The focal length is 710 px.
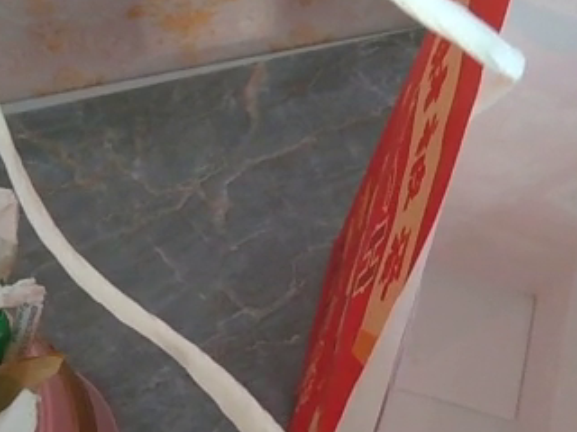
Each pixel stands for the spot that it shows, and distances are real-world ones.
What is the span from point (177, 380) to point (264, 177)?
12.0 cm

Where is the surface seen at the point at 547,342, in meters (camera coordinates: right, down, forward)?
(0.129, 0.064, 0.349)

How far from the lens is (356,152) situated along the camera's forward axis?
1.321 feet

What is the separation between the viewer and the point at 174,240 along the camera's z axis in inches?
14.79

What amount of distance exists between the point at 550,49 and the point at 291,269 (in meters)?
0.198

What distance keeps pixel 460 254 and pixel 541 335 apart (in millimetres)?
59

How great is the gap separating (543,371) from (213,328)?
0.166m

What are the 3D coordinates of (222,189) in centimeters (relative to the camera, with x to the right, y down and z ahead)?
(-3.6, -1.4, 38.9)

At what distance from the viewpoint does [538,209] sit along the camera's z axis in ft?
0.977

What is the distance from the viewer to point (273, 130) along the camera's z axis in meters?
0.405

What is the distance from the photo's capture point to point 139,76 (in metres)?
0.420

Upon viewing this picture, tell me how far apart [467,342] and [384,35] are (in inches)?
7.58

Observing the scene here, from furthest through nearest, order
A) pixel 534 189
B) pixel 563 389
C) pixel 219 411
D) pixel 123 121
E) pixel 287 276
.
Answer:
pixel 123 121, pixel 287 276, pixel 219 411, pixel 563 389, pixel 534 189

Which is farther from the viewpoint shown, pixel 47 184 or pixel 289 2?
pixel 289 2

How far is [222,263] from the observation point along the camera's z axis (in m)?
0.372

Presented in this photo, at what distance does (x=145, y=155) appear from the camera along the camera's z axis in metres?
0.394

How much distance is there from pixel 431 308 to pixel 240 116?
15.2 centimetres

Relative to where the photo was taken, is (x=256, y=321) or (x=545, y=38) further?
(x=256, y=321)

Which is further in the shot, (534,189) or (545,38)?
(534,189)

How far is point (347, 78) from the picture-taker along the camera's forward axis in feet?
1.382

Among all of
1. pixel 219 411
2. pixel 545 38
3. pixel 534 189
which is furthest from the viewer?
pixel 219 411

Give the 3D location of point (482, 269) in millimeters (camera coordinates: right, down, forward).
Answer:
(100, 28, 362)

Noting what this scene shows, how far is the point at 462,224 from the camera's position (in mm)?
326
